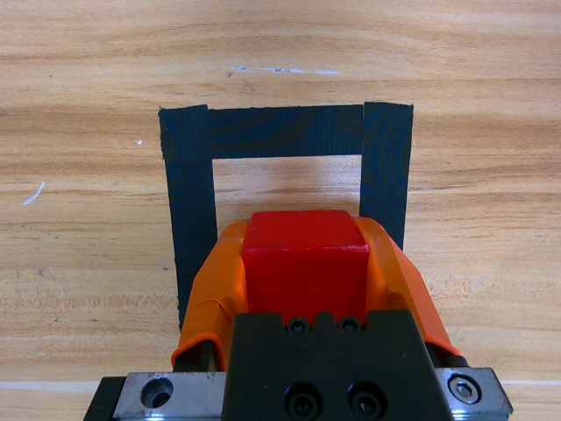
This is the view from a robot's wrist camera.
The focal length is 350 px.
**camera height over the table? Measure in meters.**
0.145 m

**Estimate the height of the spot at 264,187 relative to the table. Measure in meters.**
0.000 m

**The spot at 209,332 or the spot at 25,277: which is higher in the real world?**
The spot at 209,332

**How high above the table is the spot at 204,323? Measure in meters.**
0.066 m

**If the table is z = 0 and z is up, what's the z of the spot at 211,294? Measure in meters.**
0.056 m

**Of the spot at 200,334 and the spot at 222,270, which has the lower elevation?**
The spot at 222,270

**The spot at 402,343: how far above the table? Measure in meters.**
0.084 m

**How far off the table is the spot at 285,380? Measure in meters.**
0.094 m

